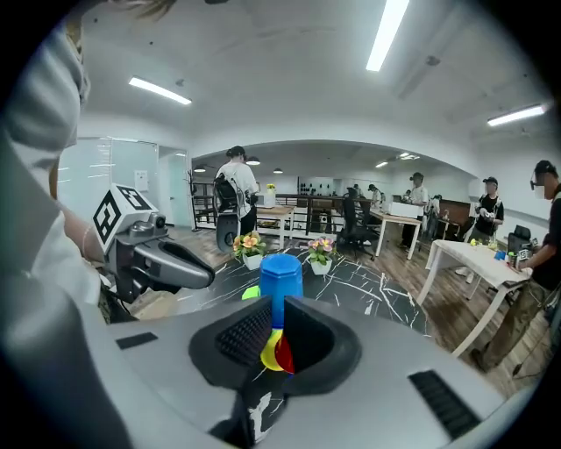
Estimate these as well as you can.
Prompt: In terms of distance from the camera, does the spot at pixel column 335, row 127 exceed the spot at pixel column 311, row 288? Yes or no?
Response: Yes

Prompt: Is the spot at pixel column 345, row 221 more in the foreground than the spot at pixel column 181, row 276? Yes or no?
Response: No

Prompt: Depth reading at the spot at pixel column 359, row 253 (m)? Just the number.
Response: 2.16

Prompt: Which is nearest the camera out of the spot at pixel column 372, row 153 and the spot at pixel column 204, row 127?
Response: spot at pixel column 204, row 127

Prompt: Please estimate how far the spot at pixel column 345, row 221 lies from the spot at pixel column 311, row 288. (Unit: m) Just the number.
Response: 1.87

Prompt: How far apart, point to point, are the spot at pixel column 335, row 127 and the spot at pixel column 181, row 276 (m)? Just the number.
Response: 2.99

